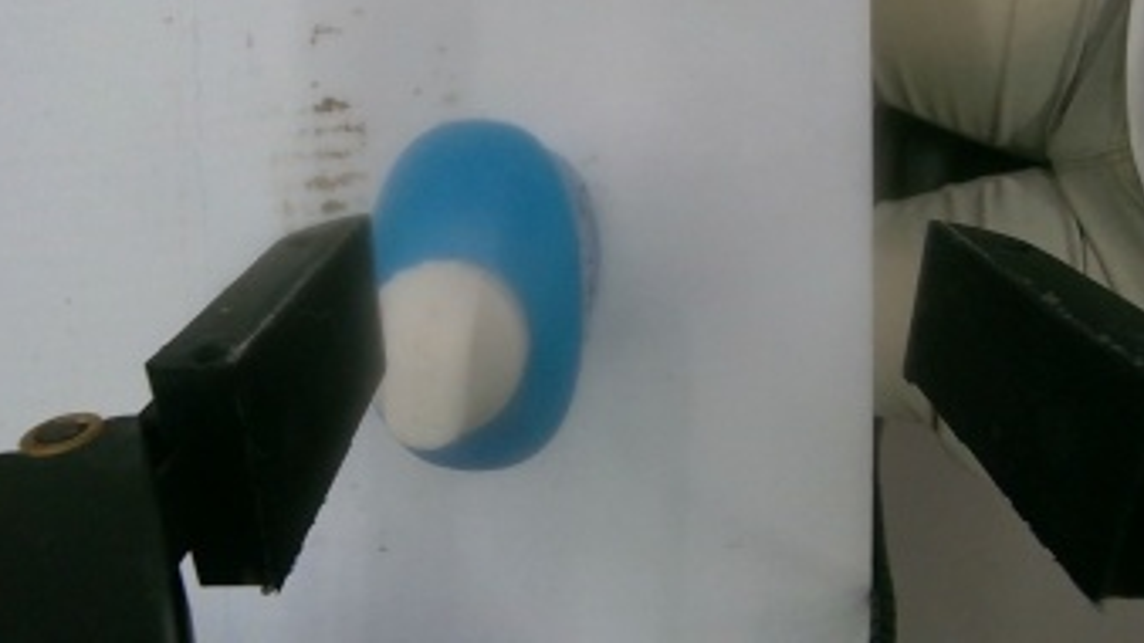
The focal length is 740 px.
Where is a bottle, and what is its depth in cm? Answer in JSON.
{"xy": [509, 221], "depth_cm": 16.0}
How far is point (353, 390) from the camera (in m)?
0.094
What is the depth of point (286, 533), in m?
0.078
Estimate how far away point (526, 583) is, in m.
0.334
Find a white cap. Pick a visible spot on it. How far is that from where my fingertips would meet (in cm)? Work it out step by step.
Where the fingertips would meet: at (635, 286), depth ~ 11.4 cm
White cap: at (438, 350), depth ~ 13.3 cm
Forward = object depth - fingertip depth = 13.3 - 11.4 = 1.9 cm
Right of the fingertips ~ -3.4 cm
Down from the fingertips ~ 1.3 cm
Total distance = sqrt(forward**2 + right**2 + down**2) = sqrt(1.9**2 + (-3.4)**2 + 1.3**2) = 4.1 cm
